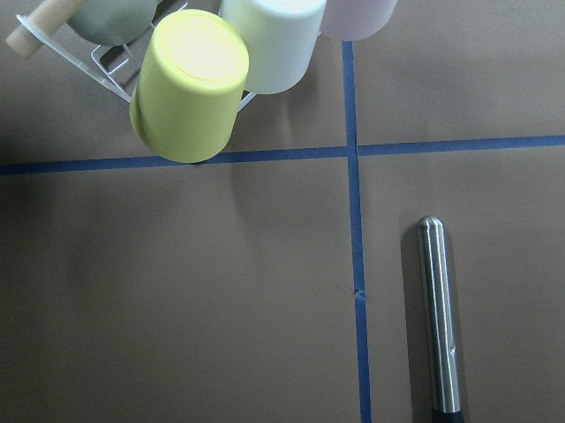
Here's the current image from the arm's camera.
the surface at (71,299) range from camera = 38.7 centimeters
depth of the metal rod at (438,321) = 36.1 centimeters
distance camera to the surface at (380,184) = 38.2 centimeters
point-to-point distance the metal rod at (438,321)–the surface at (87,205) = 33.7 centimeters
